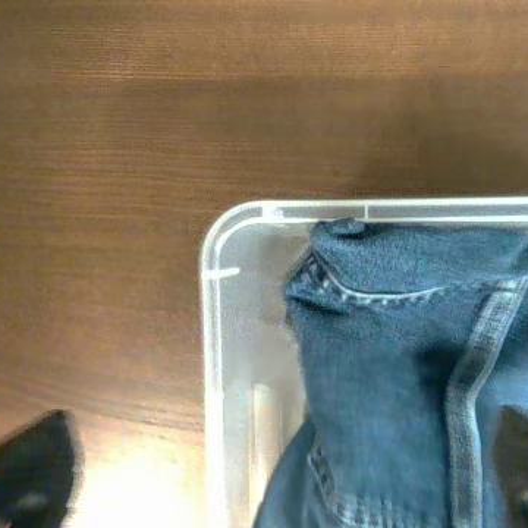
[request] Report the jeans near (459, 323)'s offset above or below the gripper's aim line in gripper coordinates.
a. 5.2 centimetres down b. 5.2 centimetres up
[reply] a
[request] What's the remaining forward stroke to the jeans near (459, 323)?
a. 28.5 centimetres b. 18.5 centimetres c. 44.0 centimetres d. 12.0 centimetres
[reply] d
